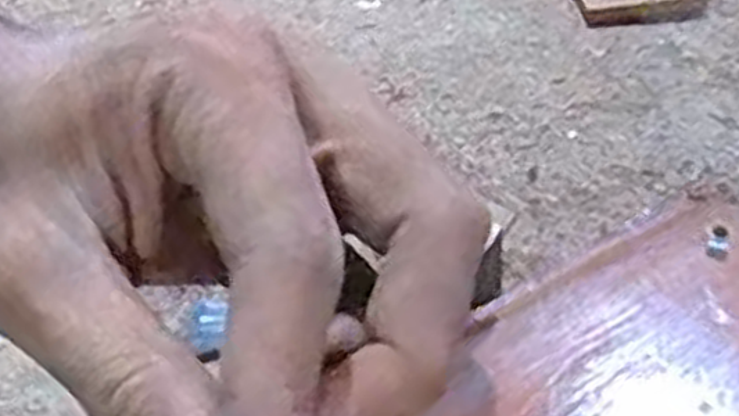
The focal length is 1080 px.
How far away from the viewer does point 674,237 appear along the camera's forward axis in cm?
24.4

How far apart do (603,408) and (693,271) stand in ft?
0.155

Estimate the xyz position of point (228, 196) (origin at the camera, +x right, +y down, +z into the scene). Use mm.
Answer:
(-23, -2, 177)

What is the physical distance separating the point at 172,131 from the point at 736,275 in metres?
0.128

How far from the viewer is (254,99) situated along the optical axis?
18.7cm

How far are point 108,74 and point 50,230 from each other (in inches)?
1.17

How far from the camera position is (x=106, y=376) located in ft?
0.593

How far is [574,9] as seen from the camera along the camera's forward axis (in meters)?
0.661

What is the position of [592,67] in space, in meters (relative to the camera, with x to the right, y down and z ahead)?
(0.129, -0.081, 0.622)

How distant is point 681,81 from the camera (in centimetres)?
60.5

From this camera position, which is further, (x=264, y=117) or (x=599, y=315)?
(x=599, y=315)

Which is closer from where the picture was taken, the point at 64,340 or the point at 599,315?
the point at 64,340

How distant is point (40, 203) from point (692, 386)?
0.129 meters

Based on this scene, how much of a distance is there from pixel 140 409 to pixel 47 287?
30 mm

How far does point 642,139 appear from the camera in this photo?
0.567 meters

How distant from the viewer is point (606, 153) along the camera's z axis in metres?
0.556

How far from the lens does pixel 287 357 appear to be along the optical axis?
0.562ft

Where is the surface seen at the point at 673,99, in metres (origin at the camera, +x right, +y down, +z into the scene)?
(0.169, -0.060, 0.592)

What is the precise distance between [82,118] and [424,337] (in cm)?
7.1

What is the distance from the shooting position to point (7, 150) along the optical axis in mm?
196
